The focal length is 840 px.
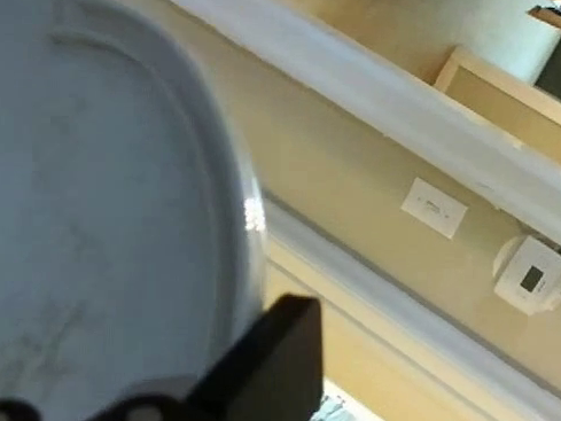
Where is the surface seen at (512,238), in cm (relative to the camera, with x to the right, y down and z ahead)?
(43.0, 5.1, 152.6)

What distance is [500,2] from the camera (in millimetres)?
5659

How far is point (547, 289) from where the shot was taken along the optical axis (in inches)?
59.58

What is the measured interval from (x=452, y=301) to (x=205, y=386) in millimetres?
1522

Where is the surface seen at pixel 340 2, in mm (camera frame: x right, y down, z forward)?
(275, -945, 3789)

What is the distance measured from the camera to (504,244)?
153.5 centimetres

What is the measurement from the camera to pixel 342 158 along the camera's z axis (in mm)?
1643

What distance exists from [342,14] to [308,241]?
96.33 inches

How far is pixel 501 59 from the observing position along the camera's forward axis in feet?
20.84

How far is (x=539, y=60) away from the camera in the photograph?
653.9cm

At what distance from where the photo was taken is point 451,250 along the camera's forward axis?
5.182 feet

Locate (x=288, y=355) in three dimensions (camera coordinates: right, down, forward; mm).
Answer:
(1, 22, 131)

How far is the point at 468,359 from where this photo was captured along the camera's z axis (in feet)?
4.87

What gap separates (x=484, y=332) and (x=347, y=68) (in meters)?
0.57

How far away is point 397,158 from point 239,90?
36.2 centimetres

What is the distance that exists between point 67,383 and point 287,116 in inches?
58.98

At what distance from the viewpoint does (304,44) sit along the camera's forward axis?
1.62 m
